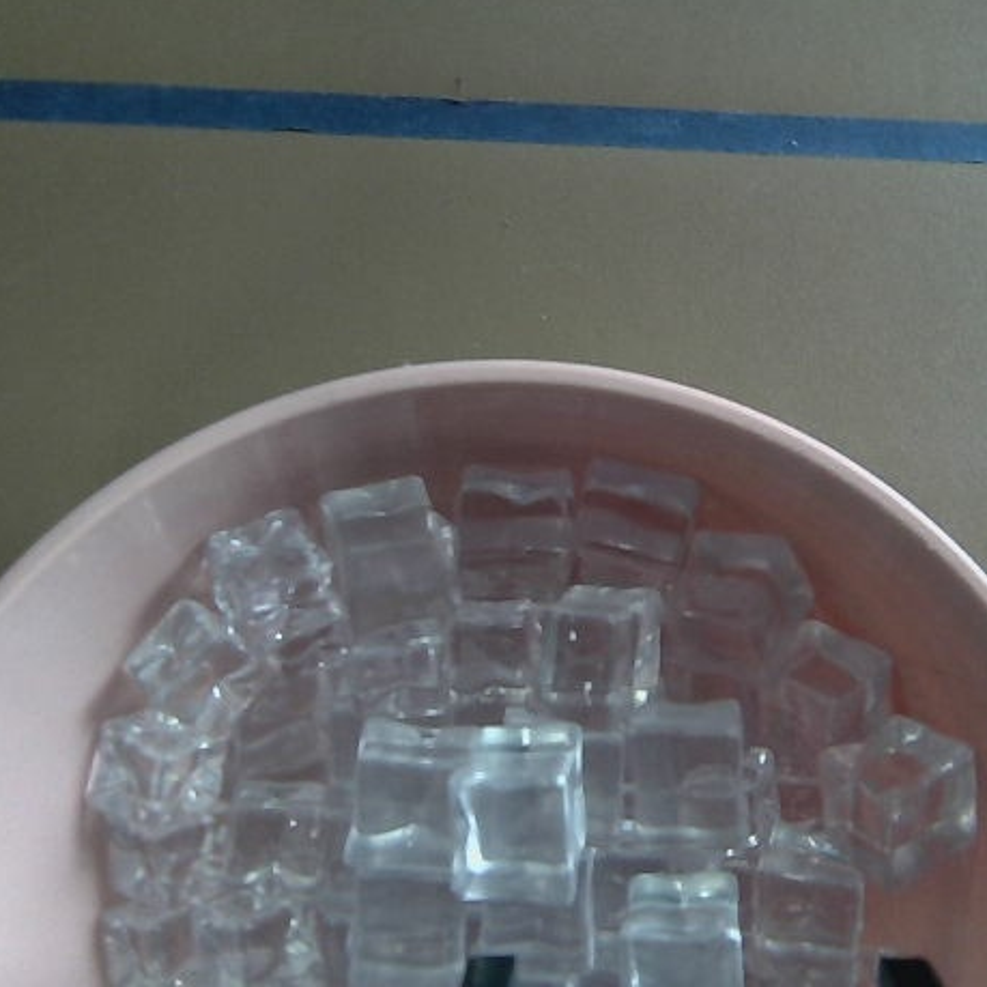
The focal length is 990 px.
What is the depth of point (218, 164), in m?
0.245
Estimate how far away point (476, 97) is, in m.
0.248
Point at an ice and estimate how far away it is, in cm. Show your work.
Position in the image: (897, 788)
Edge pixels: (829, 834), (972, 765)
Apparent span = sqrt((972 - 829)**2 + (834 - 765)**2) = 159 px
True span ~ 3.1 cm
Depth = focal length * true span / apparent span = 990 * 3.1 / 159 = 19.3 cm
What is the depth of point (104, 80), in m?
0.244
